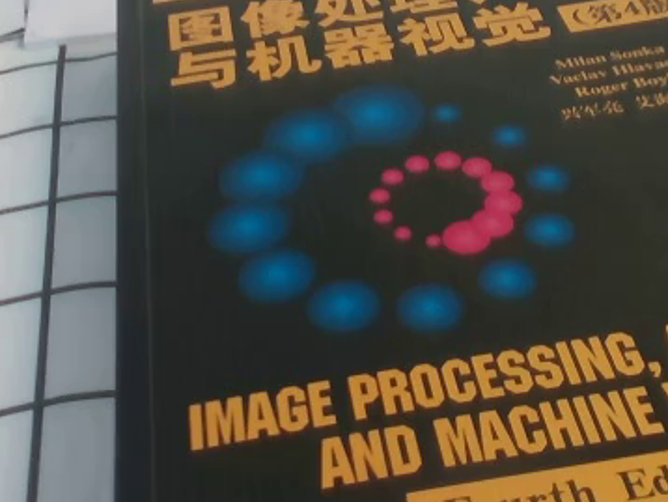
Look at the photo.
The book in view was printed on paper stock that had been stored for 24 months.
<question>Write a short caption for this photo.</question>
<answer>A dark textbook with colourful dotted rings on its cover, next to a pale gridded surface.</answer>
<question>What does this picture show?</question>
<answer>It shows a close, slightly tilted view of a dark book cover with yellow-orange Chinese and English lettering and rings of blue and pink dots, beside a pale surface crossed by dark lines.</answer>
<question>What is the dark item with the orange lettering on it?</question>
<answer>It is a book about image processing and machine vision.</answer>
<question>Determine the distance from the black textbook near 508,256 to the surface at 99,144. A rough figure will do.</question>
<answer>That's roughly 152 millimetres.</answer>
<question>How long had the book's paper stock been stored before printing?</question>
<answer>24 months</answer>
